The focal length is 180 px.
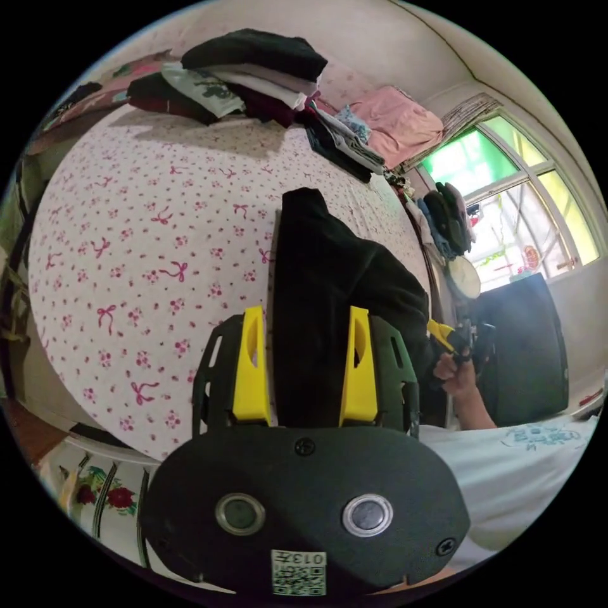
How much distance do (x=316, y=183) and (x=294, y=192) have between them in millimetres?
217

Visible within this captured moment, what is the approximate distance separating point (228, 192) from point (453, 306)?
4.455ft

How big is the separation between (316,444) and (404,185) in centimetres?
192.9

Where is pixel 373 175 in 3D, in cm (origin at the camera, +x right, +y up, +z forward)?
(36.4, 72.8, 77.0)

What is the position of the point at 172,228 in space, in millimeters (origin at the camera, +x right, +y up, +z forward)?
(-195, 118, 199)

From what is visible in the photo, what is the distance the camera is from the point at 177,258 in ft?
0.650

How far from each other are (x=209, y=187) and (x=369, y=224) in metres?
0.478

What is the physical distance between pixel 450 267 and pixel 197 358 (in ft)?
4.697

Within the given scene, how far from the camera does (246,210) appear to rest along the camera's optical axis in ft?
0.907

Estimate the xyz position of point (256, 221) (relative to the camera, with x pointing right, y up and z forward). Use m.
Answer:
(-0.088, 0.154, 0.284)

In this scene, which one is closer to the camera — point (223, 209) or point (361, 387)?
point (361, 387)

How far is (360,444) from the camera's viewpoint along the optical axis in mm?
45

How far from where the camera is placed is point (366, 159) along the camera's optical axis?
524 mm

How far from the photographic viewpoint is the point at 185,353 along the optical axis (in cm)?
18.3

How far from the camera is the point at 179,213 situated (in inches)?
8.17

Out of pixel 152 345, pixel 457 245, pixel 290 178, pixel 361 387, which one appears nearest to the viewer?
pixel 361 387

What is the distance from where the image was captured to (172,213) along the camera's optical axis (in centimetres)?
20.1

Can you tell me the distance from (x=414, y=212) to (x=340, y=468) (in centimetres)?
122.7

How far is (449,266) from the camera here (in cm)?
98.7

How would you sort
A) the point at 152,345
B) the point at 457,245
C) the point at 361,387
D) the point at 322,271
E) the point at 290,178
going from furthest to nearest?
1. the point at 457,245
2. the point at 290,178
3. the point at 322,271
4. the point at 152,345
5. the point at 361,387

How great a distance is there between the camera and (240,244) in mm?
258

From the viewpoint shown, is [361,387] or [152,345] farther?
[152,345]
